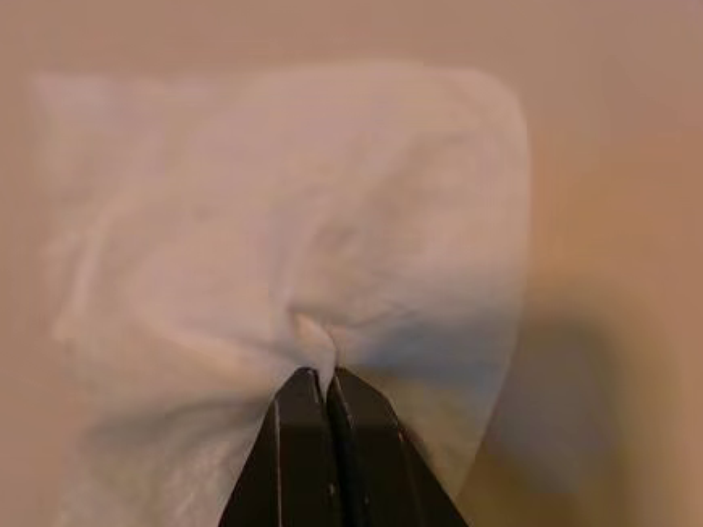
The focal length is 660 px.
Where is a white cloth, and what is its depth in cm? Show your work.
Pixel: (256, 227)
Endpoints: (54, 328), (517, 312)
Size in pixels = √((517 - 54)² + (328 - 312)²) = 463 px
Physical size ≈ 7.5 cm
Depth = focal length × physical size / size in pixels = 660 × 7.5 / 463 = 10.7 cm
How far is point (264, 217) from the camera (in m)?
0.11
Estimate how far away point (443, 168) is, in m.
0.10
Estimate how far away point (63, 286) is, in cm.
11.0
